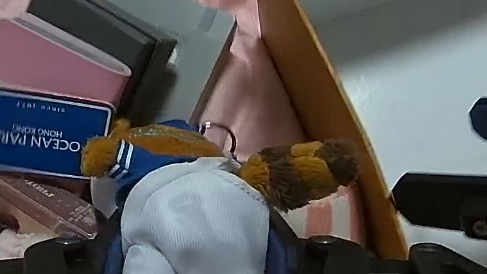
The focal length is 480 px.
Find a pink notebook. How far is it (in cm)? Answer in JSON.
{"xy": [47, 69], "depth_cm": 20.6}
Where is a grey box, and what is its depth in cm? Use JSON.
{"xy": [190, 37], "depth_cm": 26.1}
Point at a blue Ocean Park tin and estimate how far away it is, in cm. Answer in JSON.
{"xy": [42, 138], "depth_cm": 19.3}
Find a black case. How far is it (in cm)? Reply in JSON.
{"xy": [99, 30], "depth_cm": 22.0}
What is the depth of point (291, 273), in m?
0.10
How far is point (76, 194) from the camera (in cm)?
21.2
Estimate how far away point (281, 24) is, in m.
0.23
